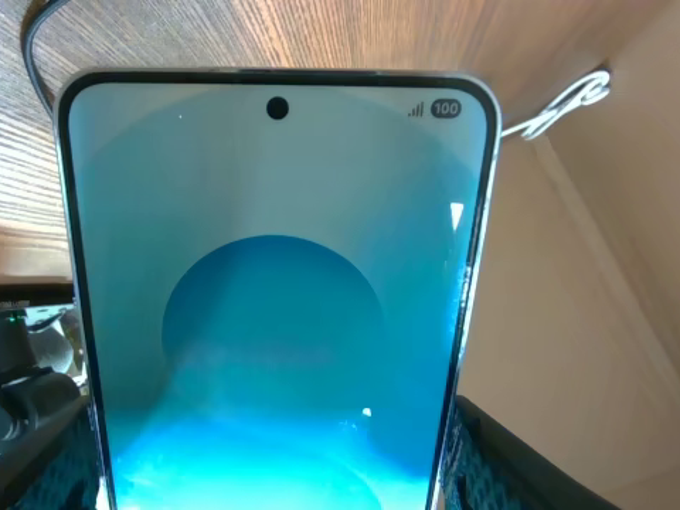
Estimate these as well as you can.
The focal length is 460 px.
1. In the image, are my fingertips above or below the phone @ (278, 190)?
below
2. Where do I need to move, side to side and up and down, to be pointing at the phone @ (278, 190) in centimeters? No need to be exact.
right: 0; up: 5
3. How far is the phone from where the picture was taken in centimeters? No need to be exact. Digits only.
8
